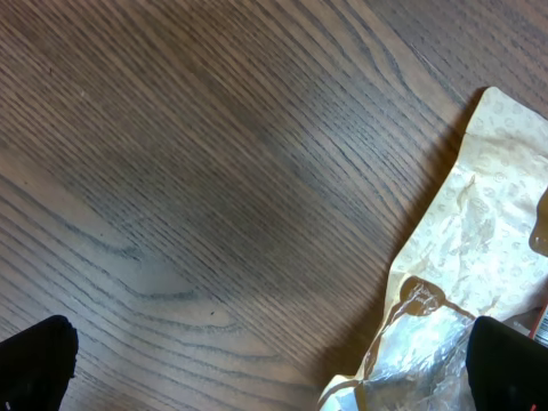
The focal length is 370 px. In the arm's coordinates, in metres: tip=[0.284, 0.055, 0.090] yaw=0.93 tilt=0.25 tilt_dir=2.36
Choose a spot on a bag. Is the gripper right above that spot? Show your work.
Bag: pixel (516, 217)
Going straight down, the gripper lands at: (256, 232)
Offset right in the image ~ 0.119 m
Offset up in the image ~ 0.014 m
Image right, in the arm's axes = (cos(yaw), sin(yaw)) = (cos(0.93), sin(0.93)) = (0.598, 0.802)
Image up, in the arm's axes = (-sin(yaw), cos(yaw)) = (-0.802, 0.598)
Move = offset right * image right + offset up * image up = 0.119 * (0.598, 0.802) + 0.014 * (-0.802, 0.598) = (0.060, 0.104) m
Target = tip + move = (0.284, 0.055) + (0.060, 0.104) = (0.344, 0.159) m
Length of the move = sqrt(0.060**2 + 0.104**2) = 0.120 m
Lined up (within 0.02 m)? 0.120 >= 0.02, so no
